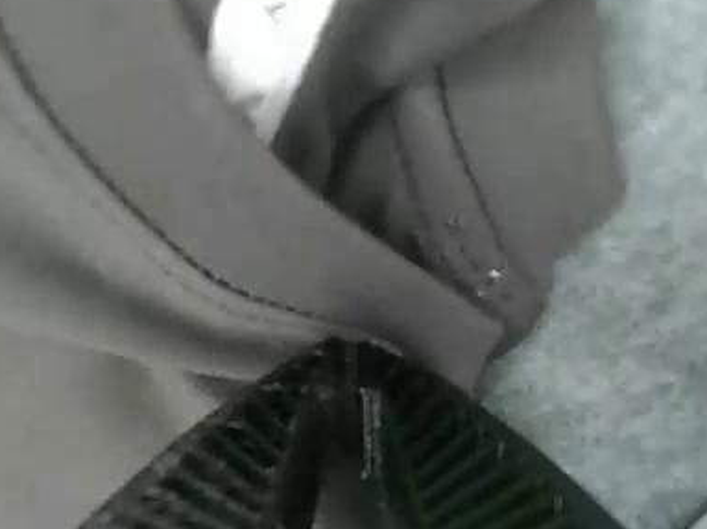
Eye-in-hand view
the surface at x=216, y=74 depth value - 111 millimetres
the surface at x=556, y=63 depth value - 110 millimetres
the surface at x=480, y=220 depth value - 116 millimetres
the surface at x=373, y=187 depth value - 119 millimetres
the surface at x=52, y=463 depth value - 145 millimetres
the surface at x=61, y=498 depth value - 145 millimetres
